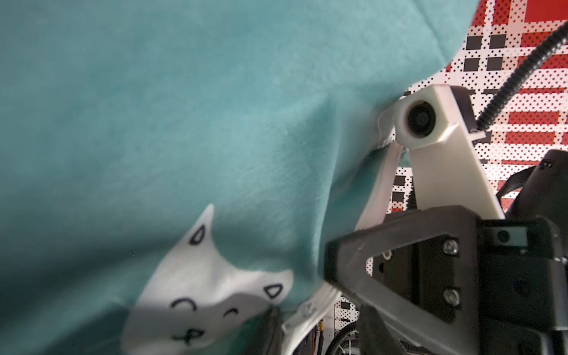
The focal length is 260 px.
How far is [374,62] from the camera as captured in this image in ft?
0.226

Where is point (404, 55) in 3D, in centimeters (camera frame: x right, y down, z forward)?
(3.5, -3.3, 6.9)

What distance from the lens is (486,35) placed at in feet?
1.188

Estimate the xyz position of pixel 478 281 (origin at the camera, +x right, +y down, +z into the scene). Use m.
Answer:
(0.094, 0.047, 0.112)

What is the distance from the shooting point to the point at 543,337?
89 mm

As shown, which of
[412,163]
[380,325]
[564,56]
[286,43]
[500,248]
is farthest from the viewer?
[564,56]

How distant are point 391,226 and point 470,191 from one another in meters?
0.071

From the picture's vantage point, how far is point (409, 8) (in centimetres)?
5.8

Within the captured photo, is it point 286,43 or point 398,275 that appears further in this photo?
point 398,275

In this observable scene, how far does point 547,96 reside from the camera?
35.7 centimetres

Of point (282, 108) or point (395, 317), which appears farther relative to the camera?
point (395, 317)

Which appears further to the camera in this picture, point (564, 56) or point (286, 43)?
point (564, 56)

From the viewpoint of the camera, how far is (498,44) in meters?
0.359

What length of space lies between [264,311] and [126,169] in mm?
63

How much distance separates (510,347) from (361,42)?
0.423 ft

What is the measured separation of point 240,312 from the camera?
0.087m

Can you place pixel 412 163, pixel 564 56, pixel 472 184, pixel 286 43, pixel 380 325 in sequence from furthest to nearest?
pixel 564 56 > pixel 412 163 > pixel 472 184 > pixel 380 325 > pixel 286 43

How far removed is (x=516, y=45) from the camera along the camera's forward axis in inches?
13.82

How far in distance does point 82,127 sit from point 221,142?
25mm

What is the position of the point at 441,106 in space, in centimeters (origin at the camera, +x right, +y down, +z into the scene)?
(9.0, -3.8, 13.4)

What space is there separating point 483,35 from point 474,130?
348mm

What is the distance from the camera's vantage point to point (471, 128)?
14.4cm

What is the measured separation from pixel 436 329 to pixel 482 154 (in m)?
0.427
